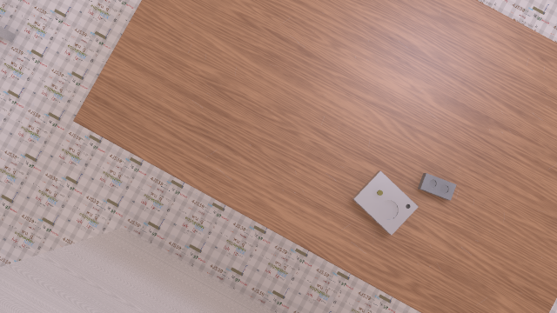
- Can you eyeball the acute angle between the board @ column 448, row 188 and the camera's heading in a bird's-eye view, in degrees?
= 69
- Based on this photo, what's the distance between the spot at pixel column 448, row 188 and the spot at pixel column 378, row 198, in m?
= 0.14
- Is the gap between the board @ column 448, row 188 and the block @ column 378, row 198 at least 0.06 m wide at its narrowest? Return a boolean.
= false
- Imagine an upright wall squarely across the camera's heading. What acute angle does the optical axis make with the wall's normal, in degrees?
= 88
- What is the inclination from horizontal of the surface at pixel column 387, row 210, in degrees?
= 0
